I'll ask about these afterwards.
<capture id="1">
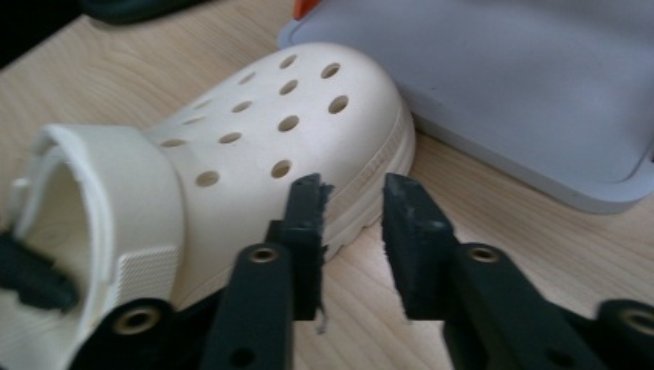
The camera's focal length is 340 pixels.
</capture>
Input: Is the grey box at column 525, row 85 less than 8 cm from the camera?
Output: No.
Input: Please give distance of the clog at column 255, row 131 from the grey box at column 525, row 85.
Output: About 15.3 cm.
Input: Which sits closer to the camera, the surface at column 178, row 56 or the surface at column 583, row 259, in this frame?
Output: The surface at column 583, row 259.
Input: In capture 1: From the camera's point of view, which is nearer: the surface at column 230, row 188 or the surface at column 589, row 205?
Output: The surface at column 230, row 188.
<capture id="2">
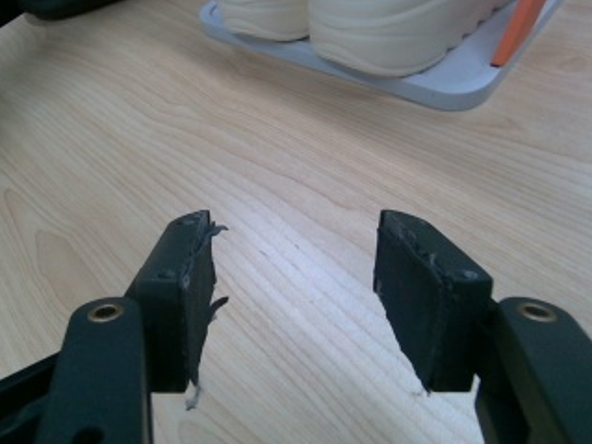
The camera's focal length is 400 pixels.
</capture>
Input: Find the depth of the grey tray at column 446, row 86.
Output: About 23.5 cm.
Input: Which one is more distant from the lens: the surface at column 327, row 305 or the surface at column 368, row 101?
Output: The surface at column 368, row 101.
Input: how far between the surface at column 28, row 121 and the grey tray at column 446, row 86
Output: About 31.5 cm.
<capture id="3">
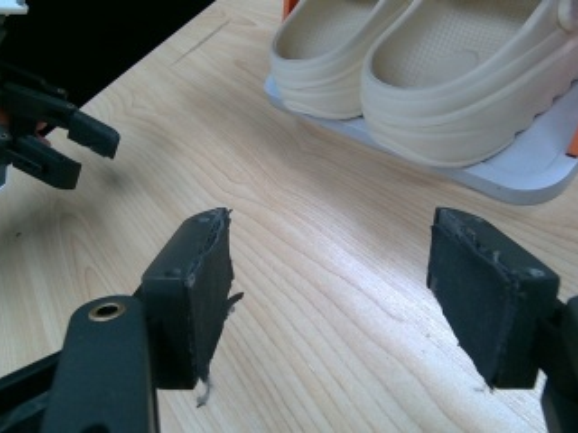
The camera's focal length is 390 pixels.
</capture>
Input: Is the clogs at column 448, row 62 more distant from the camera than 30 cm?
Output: No.
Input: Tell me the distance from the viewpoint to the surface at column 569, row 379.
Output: About 6.2 cm.
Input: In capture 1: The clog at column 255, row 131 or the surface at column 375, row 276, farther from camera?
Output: The surface at column 375, row 276.
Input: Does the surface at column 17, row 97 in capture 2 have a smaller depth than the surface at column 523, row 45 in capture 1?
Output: No.
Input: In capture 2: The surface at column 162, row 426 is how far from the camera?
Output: About 16.9 cm.
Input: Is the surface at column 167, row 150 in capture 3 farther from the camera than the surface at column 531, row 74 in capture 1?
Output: Yes.
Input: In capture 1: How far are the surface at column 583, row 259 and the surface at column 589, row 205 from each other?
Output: About 2.5 cm.
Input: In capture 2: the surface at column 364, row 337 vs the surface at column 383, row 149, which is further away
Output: The surface at column 383, row 149.
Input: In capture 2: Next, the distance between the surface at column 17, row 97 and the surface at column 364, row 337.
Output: About 35.8 cm.
